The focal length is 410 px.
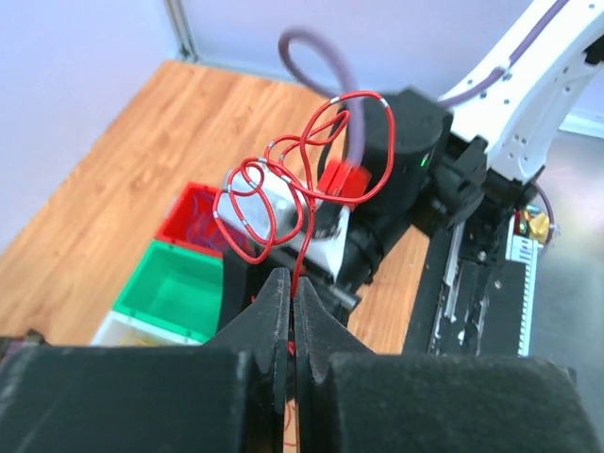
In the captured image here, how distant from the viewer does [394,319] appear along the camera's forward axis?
619mm

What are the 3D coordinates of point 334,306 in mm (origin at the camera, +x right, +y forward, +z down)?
(19, 241, 47)

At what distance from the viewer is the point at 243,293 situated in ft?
0.83

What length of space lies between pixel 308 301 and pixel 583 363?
625 mm

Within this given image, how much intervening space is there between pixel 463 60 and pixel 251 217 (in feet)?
2.58

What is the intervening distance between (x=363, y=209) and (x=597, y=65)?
32.0 cm

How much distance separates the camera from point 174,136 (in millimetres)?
852

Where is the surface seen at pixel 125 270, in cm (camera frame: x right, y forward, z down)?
(-30.1, 68.4, 7.5)

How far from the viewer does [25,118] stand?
685 millimetres

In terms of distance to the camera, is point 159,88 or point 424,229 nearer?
point 424,229

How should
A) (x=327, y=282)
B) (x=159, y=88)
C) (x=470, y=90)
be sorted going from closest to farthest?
1. (x=327, y=282)
2. (x=470, y=90)
3. (x=159, y=88)

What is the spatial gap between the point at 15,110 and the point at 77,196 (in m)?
0.18

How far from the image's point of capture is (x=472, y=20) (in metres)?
0.76

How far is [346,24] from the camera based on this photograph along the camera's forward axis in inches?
33.61

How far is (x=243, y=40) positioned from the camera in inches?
38.37

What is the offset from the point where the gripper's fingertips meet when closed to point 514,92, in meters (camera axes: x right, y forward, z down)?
(0.174, 0.180, -0.128)

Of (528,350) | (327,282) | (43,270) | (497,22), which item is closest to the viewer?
(327,282)

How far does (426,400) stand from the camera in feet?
0.11

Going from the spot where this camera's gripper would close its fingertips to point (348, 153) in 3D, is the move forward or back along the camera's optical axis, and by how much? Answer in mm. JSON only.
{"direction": "forward", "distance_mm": 99}

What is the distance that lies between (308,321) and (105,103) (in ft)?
2.97

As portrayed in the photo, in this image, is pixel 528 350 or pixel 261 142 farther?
pixel 261 142

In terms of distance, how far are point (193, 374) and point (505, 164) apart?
60.6 cm

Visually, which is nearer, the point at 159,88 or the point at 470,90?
the point at 470,90

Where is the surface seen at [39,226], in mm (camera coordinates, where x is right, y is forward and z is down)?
(-489, 741, -1)

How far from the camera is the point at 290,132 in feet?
2.76

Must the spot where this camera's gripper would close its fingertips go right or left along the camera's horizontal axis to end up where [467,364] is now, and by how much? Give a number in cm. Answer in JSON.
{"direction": "right", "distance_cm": 1.8}

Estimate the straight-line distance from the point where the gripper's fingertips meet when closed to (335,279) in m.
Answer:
0.11
